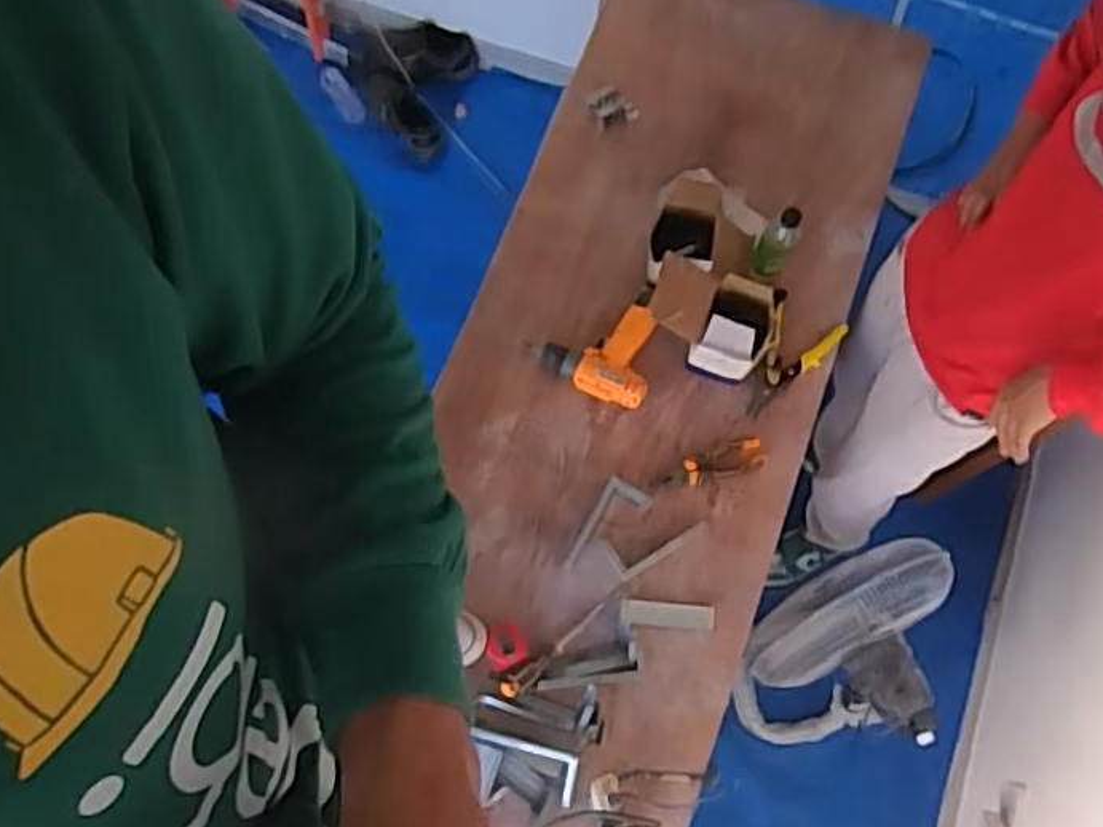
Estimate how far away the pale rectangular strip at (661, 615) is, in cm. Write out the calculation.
Opposite edges: (619, 612), (714, 618)
True size ~ 14.7 cm
Apparent size = sqrt((714 - 619)**2 + (618 - 612)**2) = 95 px
Focal length ~ 940 px
Depth = focal length * true size / apparent size = 940 * 14.7 / 95 = 145.5 cm
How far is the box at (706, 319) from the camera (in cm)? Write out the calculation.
Opposite edges: (649, 301), (777, 342)
True size ~ 21.8 cm
Apparent size = sqrt((777 - 649)**2 + (342 - 301)**2) = 134 px
Depth = focal length * true size / apparent size = 940 * 21.8 / 134 = 152.9 cm
